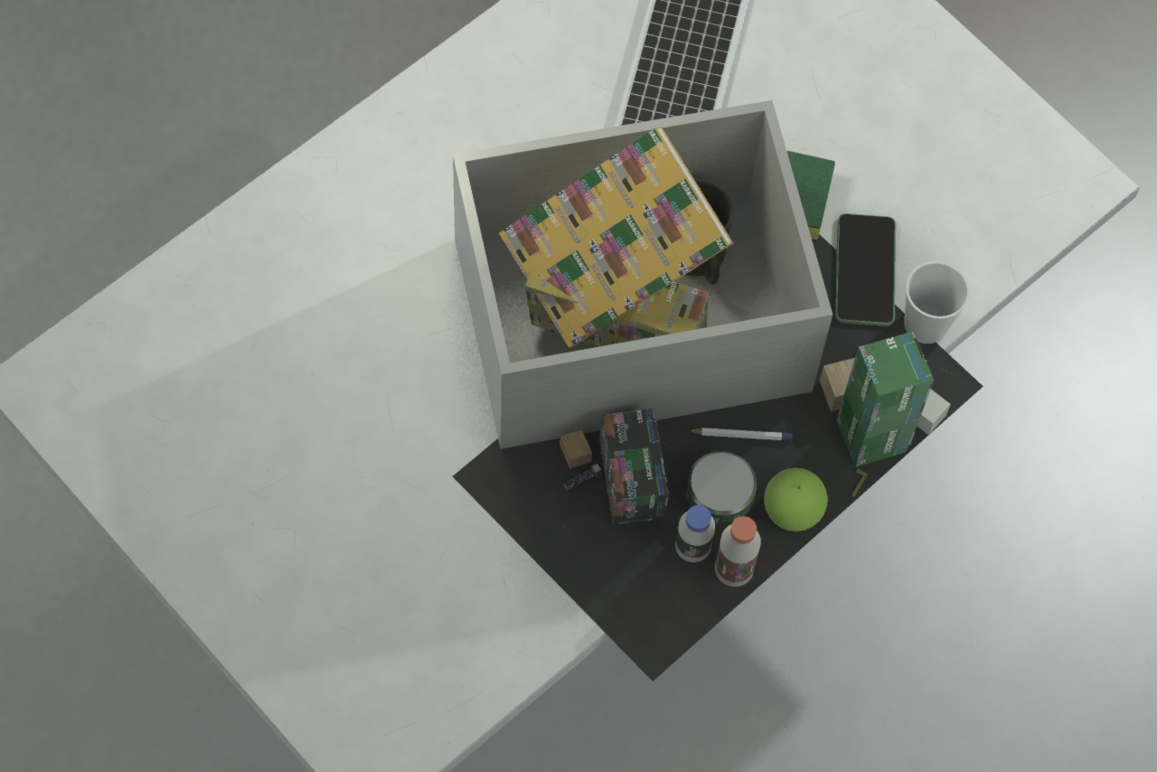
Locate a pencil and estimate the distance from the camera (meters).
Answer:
[743,434], 3.285 meters

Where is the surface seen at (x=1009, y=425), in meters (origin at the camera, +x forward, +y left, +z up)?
(4.083, -0.667, -0.061)

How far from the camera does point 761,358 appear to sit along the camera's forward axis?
3195mm

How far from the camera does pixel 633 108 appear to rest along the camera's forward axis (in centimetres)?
346.8

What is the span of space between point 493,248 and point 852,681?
0.950 meters

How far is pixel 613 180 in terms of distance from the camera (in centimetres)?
312.9

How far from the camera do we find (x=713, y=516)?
3.223m

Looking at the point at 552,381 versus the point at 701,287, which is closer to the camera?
the point at 552,381

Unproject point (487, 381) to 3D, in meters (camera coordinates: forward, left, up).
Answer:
(3.289, 0.113, 0.005)

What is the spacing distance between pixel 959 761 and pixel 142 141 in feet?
5.316

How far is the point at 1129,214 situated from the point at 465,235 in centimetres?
145.4

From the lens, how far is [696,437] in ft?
10.799

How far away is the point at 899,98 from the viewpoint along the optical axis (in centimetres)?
350.7

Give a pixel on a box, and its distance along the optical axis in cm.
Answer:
[634,466], 318.5 cm

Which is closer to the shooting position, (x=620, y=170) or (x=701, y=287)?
(x=620, y=170)

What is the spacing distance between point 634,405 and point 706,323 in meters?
0.139

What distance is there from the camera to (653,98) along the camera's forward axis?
11.413 feet

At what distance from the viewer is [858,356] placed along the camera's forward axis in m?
3.124
